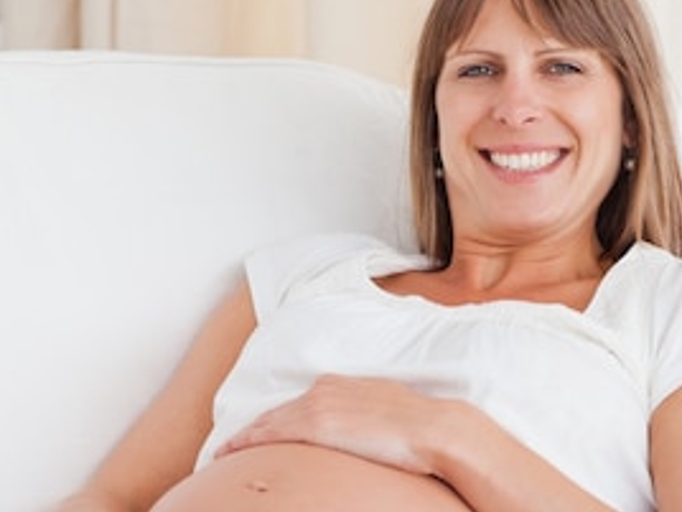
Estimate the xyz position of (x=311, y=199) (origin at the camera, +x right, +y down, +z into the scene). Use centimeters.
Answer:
(-3, -5, 204)

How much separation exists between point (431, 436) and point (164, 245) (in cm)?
39

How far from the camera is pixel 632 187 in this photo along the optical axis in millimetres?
1927

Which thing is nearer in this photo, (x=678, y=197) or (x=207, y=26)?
(x=678, y=197)

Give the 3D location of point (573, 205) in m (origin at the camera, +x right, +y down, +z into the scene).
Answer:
(0.19, -0.04, 1.89)

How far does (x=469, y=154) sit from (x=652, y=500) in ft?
1.21

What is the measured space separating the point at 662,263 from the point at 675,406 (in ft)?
0.57

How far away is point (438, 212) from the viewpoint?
202 cm

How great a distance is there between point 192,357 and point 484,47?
35 cm

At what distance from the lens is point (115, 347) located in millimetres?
1862

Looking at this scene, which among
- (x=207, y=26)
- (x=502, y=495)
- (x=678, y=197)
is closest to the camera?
(x=502, y=495)

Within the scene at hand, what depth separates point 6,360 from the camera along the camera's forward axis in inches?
70.6

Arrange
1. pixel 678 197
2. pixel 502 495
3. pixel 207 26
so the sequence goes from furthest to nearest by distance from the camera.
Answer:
1. pixel 207 26
2. pixel 678 197
3. pixel 502 495

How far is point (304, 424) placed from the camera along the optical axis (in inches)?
67.3

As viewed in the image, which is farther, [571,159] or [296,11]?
[296,11]

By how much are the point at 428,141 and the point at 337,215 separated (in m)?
0.11

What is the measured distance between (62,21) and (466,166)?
1.48 m

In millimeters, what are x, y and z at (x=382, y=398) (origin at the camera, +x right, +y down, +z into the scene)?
(31, 106, 1693)

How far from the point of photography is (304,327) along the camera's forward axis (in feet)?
5.96

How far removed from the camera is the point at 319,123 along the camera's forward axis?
6.85 feet

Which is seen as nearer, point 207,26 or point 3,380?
point 3,380

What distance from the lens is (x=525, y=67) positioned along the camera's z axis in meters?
1.89

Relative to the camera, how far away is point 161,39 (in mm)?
3043
